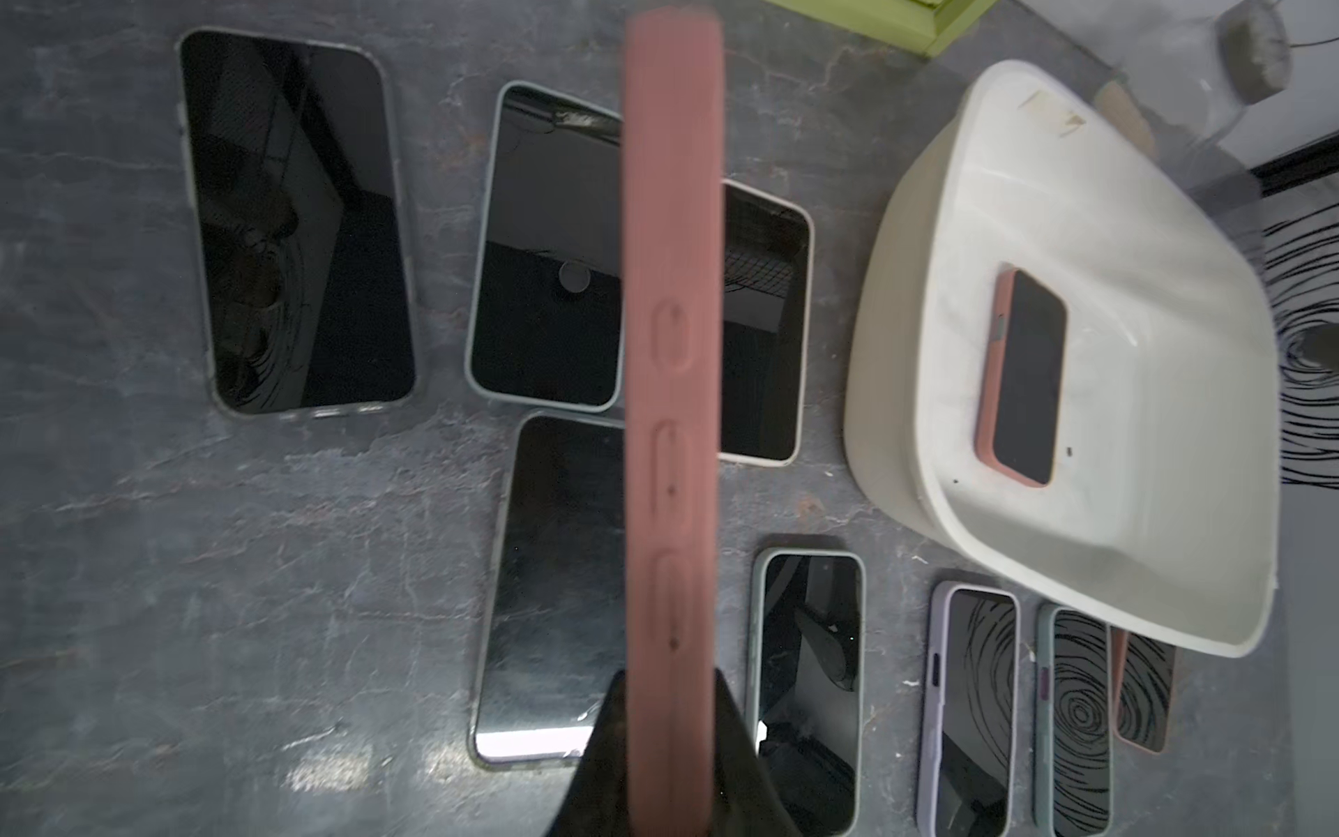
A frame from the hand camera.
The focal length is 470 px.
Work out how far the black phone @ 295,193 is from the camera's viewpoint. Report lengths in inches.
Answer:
7.8 inches
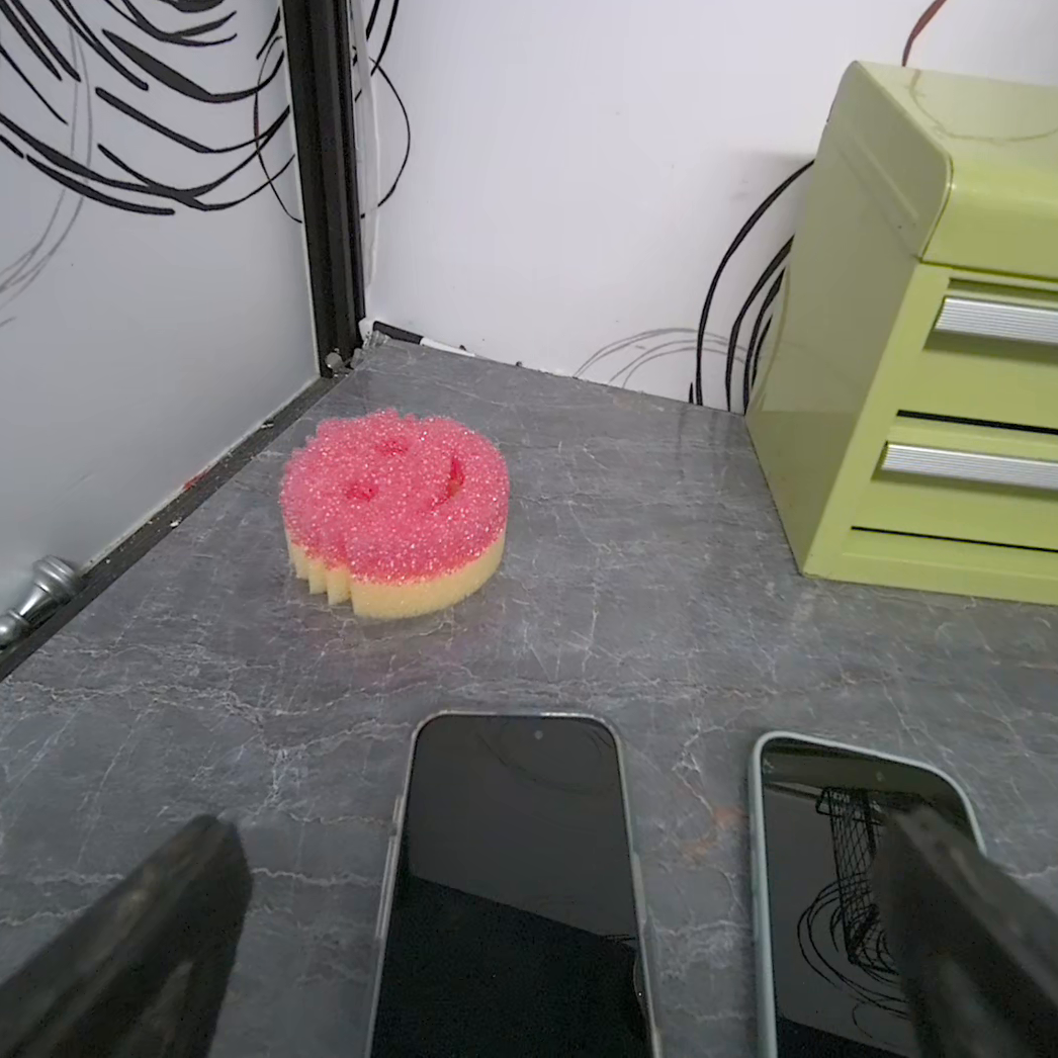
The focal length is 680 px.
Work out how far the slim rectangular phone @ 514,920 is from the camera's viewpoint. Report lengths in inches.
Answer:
7.6 inches
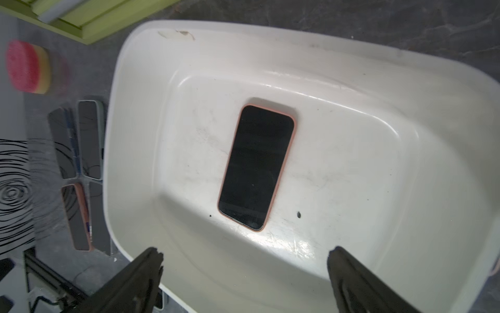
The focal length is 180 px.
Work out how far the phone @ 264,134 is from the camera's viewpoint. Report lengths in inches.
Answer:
8.6 inches
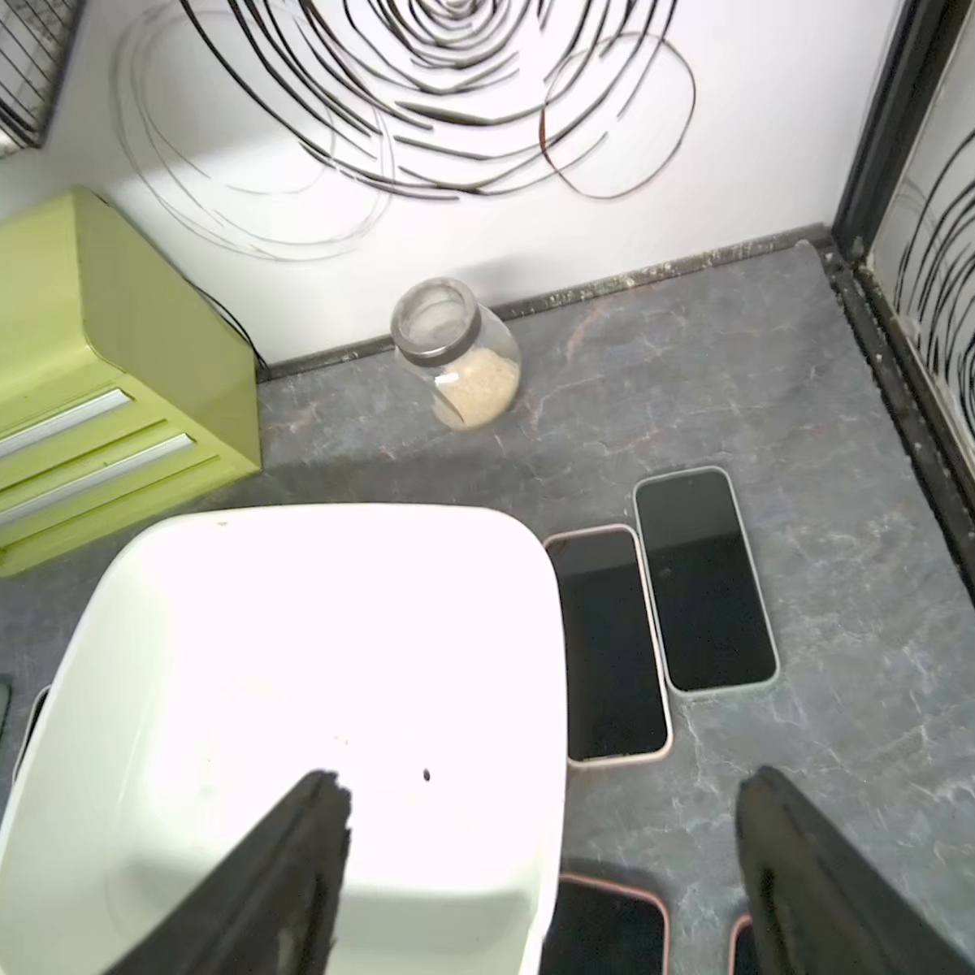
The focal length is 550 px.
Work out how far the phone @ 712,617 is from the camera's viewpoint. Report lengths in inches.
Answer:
14.8 inches
